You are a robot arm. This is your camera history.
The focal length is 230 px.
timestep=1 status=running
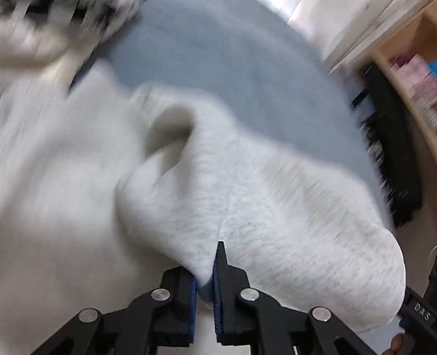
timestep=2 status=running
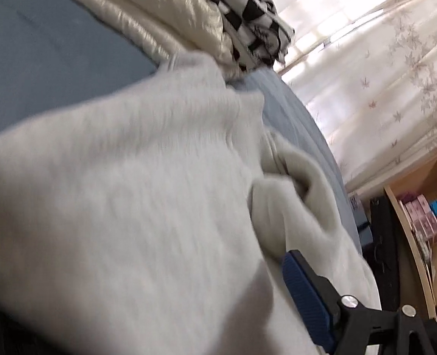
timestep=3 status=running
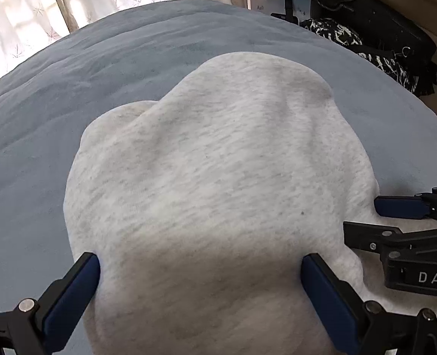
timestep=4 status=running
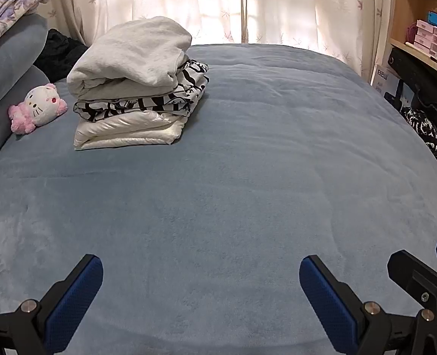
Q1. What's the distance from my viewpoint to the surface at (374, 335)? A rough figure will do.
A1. 2 inches

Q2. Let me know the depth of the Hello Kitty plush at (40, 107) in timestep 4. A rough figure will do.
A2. 22 inches

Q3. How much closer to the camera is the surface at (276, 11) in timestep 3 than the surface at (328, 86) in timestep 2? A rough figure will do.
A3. 10 inches

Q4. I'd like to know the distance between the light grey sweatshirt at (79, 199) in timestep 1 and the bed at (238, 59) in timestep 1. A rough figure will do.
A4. 16 inches

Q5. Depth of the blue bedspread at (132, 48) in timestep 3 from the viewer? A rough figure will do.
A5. 15 inches

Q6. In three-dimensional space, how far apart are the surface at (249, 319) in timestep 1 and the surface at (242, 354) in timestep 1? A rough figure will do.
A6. 6 inches

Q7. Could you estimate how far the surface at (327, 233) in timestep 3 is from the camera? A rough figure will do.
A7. 5 inches

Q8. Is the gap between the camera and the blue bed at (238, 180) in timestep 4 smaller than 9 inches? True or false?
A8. false

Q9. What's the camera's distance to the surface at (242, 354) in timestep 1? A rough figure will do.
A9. 7 inches

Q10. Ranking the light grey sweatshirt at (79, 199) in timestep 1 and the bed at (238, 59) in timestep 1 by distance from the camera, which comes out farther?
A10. the bed

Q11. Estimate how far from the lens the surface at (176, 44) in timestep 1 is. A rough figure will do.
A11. 13 inches

